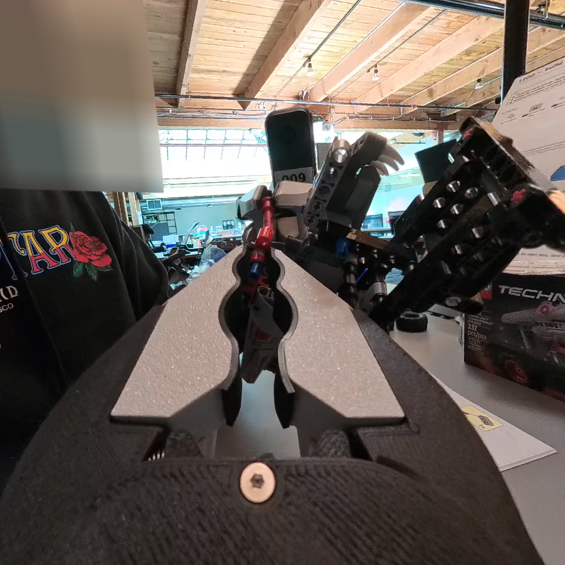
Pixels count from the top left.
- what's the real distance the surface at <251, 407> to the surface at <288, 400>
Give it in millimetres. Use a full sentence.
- The distance separating the surface at <251, 407> and the surface at <288, 400> is roughly 329 mm.
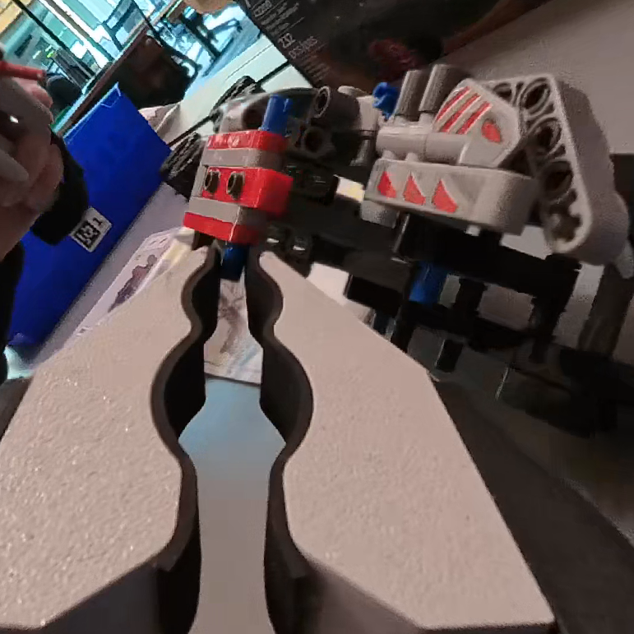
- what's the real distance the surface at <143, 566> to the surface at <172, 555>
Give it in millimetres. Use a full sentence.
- The distance separating the surface at <143, 566> and the surface at <172, 555> is roughly 3 mm.
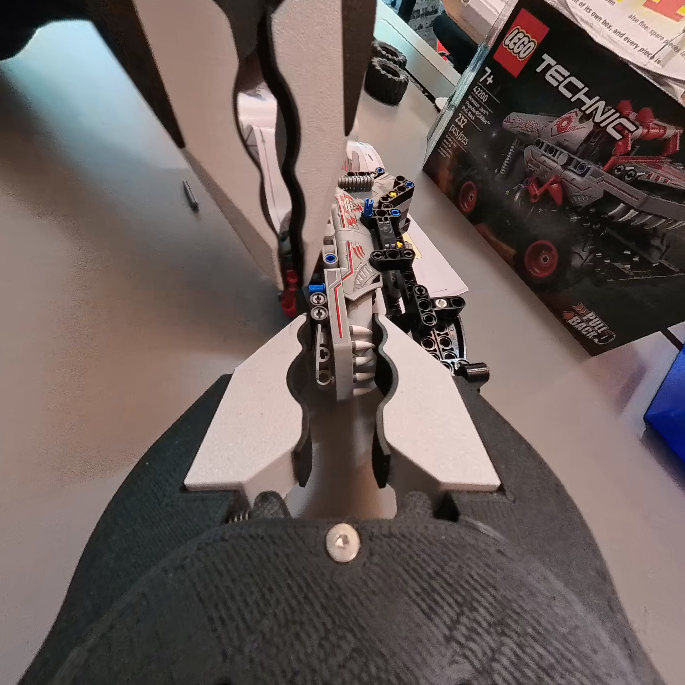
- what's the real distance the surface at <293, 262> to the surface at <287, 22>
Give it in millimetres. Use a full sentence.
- The distance separating the surface at <293, 262> and the surface at <287, 22> is roughly 80 mm.
